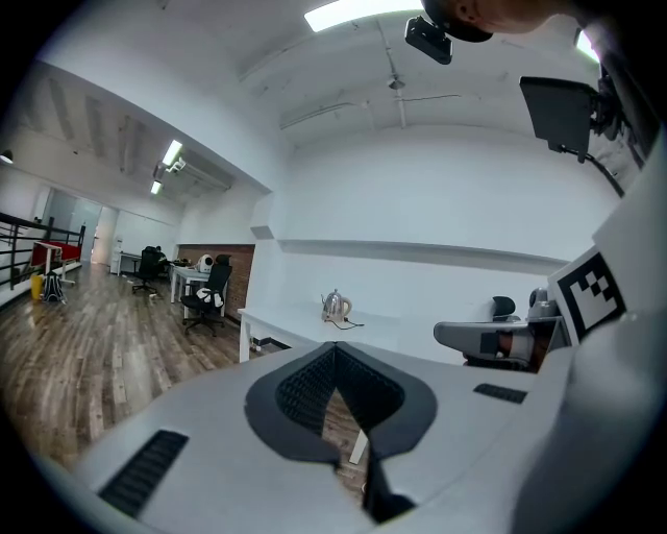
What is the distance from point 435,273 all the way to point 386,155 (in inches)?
55.77

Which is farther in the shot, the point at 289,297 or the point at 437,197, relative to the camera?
the point at 289,297

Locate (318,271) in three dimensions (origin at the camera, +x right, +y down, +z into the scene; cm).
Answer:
(-17.2, 6.5, 190.2)

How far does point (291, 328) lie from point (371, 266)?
1094 millimetres

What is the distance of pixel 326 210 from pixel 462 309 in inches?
69.88

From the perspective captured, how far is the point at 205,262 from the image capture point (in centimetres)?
275.5

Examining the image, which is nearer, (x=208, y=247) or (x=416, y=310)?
(x=416, y=310)

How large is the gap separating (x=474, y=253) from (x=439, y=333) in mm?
1693

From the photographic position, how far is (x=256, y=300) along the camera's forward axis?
6.550 ft

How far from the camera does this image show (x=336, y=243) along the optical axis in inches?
72.08

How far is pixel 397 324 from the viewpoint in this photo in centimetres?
120.0

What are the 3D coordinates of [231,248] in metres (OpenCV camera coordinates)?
(-1.929, -0.338, 2.710)

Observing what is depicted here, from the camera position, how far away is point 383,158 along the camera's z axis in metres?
1.563

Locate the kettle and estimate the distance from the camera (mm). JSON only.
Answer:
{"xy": [336, 305], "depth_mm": 1127}

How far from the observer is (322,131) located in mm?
1869

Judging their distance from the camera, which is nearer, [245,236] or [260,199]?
[260,199]

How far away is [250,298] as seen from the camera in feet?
6.733

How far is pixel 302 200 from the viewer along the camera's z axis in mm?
1942
